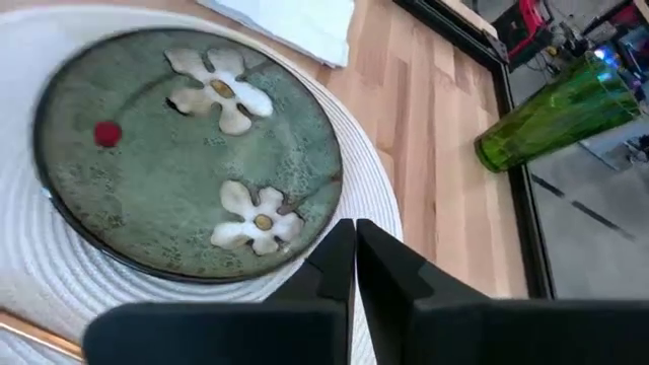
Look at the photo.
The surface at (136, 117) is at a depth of 9.3 in.
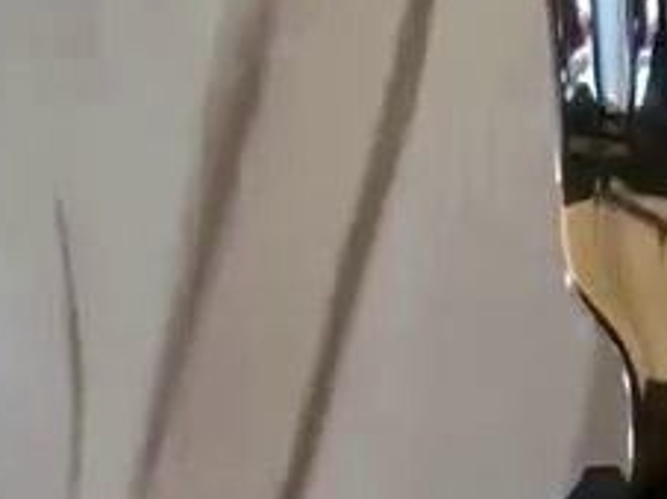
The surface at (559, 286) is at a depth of 7.1 in.
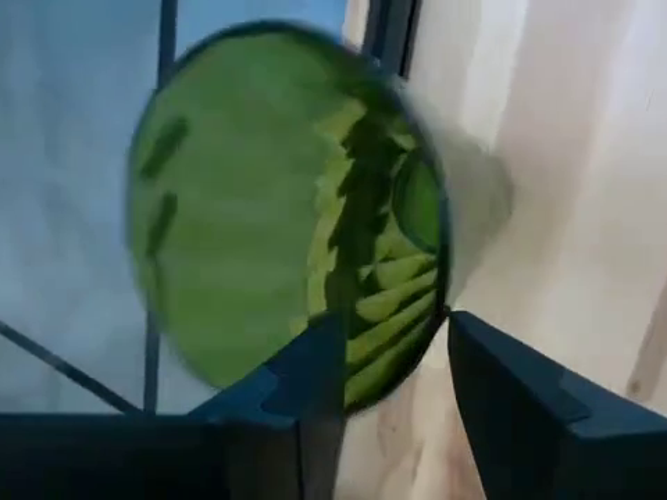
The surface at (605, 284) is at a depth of 7.8 in.
